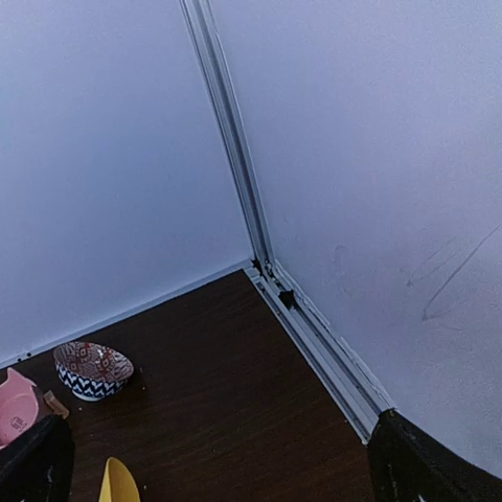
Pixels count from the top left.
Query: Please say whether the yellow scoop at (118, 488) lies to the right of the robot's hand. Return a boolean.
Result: False
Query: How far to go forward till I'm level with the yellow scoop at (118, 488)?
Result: Around 0.115 metres.
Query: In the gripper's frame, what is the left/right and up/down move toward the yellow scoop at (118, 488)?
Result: Left by 0.104 metres / down by 0.267 metres.
